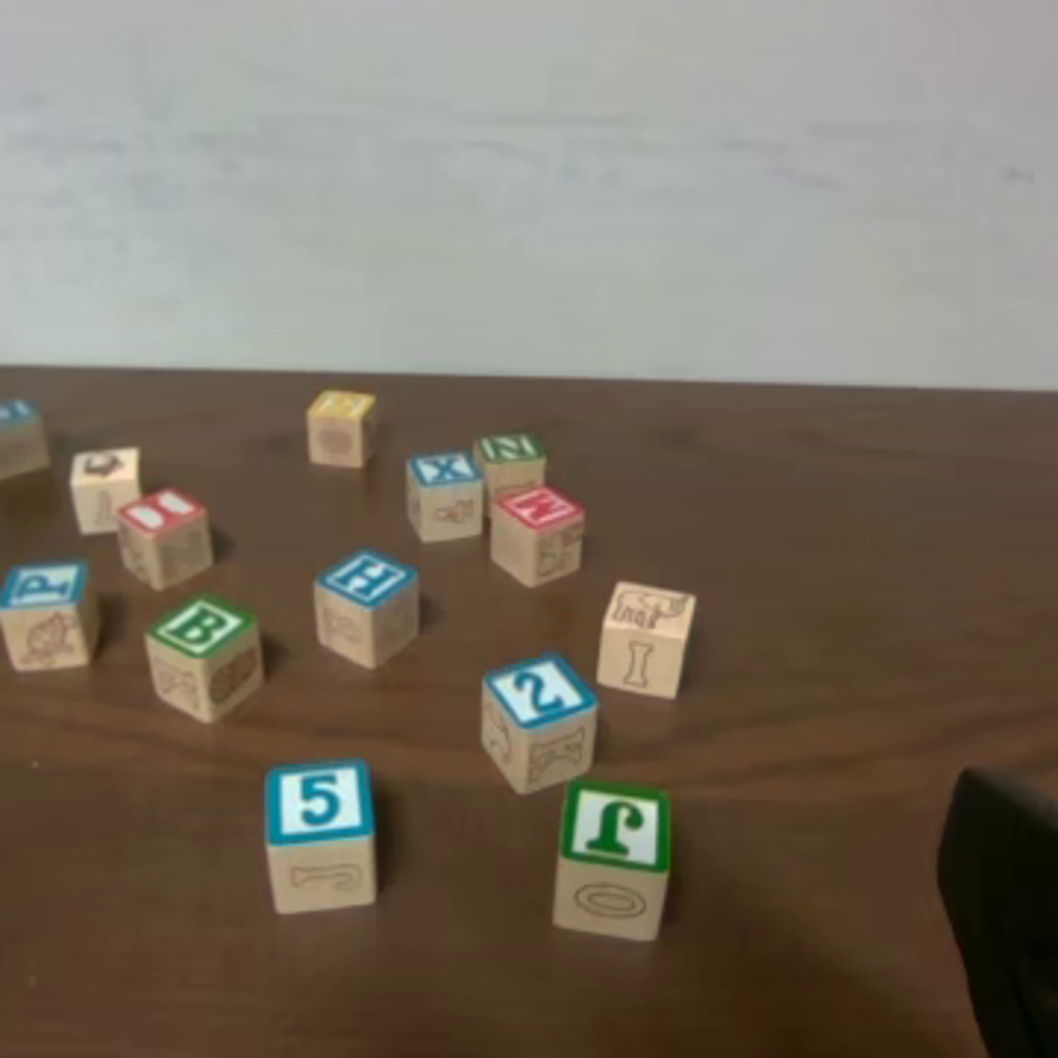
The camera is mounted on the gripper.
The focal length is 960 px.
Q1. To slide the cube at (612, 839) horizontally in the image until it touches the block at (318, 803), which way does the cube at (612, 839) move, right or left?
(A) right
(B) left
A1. B

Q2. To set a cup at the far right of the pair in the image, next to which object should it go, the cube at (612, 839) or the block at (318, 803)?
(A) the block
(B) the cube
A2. B

